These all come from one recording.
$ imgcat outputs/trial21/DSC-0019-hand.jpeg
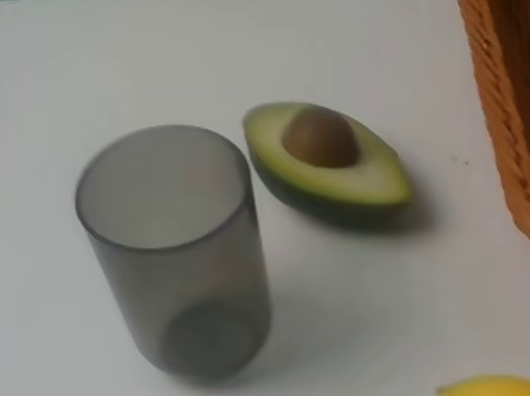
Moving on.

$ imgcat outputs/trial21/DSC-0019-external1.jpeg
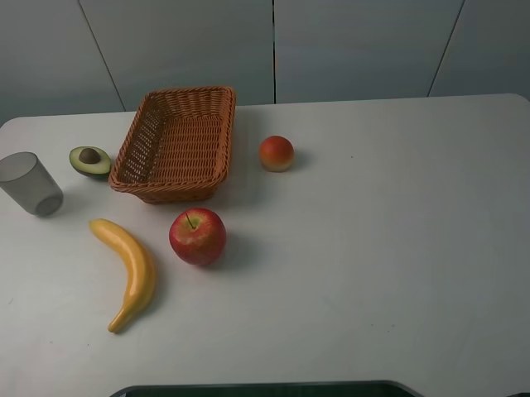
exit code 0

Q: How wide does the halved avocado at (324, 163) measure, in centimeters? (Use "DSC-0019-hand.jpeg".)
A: approximately 5.1 centimeters
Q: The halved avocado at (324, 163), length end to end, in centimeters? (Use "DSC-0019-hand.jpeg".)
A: approximately 8.9 centimeters
